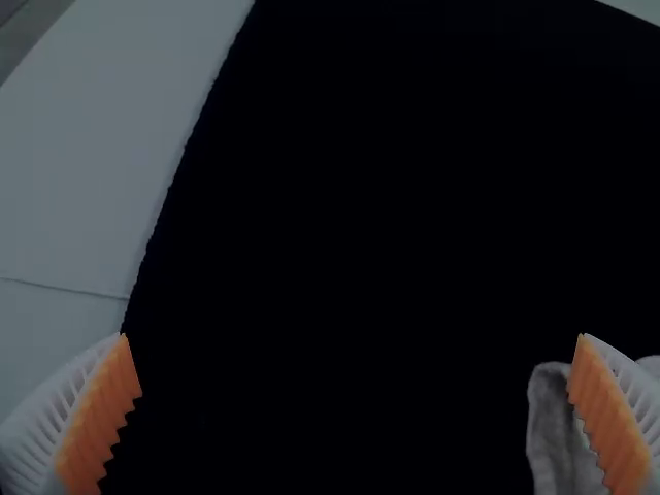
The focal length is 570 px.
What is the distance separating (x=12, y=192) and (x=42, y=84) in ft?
0.409

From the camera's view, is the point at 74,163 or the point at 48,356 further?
the point at 74,163

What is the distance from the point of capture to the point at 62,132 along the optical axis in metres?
0.338

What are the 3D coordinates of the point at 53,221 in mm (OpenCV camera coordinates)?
(-183, -22, 292)

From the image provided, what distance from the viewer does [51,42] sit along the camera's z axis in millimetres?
409

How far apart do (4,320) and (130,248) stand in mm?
88

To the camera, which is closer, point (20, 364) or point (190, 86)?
point (20, 364)

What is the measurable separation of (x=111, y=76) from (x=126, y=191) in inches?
5.23

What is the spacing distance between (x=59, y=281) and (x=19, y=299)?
0.092 feet

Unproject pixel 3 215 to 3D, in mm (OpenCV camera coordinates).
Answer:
(-224, -27, 288)

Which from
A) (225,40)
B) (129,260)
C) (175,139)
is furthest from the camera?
(225,40)

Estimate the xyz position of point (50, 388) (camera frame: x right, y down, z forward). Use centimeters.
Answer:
(-6.2, 2.6, 9.4)

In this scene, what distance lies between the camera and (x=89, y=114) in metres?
0.352

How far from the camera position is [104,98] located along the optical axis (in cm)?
36.4

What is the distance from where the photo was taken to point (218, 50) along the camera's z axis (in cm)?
41.6

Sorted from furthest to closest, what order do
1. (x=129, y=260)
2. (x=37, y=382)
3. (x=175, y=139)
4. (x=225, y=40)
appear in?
(x=225, y=40)
(x=175, y=139)
(x=129, y=260)
(x=37, y=382)

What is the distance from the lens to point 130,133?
13.57 inches

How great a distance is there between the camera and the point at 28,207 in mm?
295

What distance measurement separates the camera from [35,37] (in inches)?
16.09

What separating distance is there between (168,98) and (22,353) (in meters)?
0.213

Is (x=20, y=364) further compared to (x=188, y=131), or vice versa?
(x=188, y=131)

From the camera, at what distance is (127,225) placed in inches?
11.73

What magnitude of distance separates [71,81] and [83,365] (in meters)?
0.357
